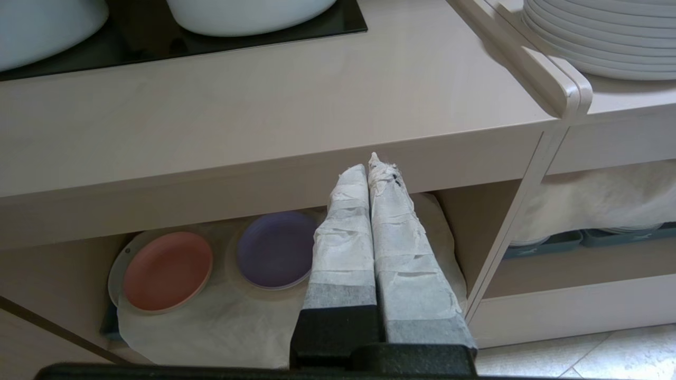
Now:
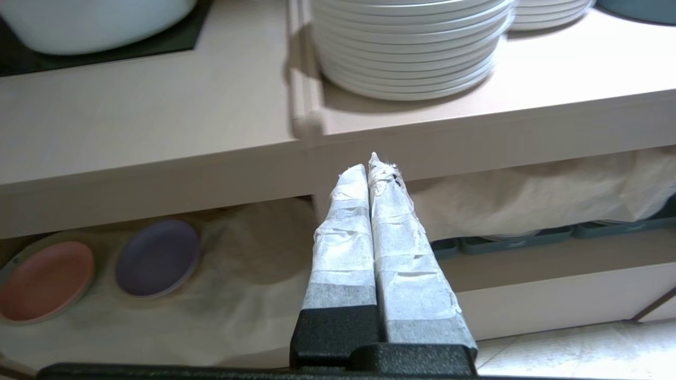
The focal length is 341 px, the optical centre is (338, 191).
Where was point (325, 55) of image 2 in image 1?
[563, 34]
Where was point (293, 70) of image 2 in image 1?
[525, 49]
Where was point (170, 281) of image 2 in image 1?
[296, 272]
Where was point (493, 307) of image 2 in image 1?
[608, 301]
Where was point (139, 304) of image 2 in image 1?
[267, 295]
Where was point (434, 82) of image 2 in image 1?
out of view
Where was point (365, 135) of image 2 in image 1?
[624, 115]
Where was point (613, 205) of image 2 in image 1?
out of view
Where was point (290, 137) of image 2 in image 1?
[550, 116]
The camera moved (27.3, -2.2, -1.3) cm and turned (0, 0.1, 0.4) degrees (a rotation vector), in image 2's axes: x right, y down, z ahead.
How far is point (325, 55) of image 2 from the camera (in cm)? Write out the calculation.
In image 1: (563, 34)
Lens distortion: small
Without the rotation = (563, 34) rotated by (0, -0.1, -0.4) degrees = (561, 33)
Parallax in x = 561 − 325 = 236 px
Pixels from centre = 561 − 338 = 223 px
Depth = (focal length × move right − pixels from centre × move ahead) ÷ parallax = (341 × 27.3 − 223 × (-1.3)) ÷ 236 = (9309.3 − (-289.9)) ÷ 236 = 9599.2 ÷ 236 = 40.7 cm
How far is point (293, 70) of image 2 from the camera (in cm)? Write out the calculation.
In image 1: (525, 49)
Lens distortion: small
Without the rotation = (525, 49) rotated by (0, -0.1, -0.4) degrees = (523, 48)
Parallax in x = 523 − 293 = 230 px
Pixels from centre = 523 − 338 = 185 px
Depth = (focal length × move right − pixels from centre × move ahead) ÷ parallax = (341 × 27.3 − 185 × (-1.3)) ÷ 230 = (9309.3 − (-240.5)) ÷ 230 = 9549.8 ÷ 230 = 41.5 cm
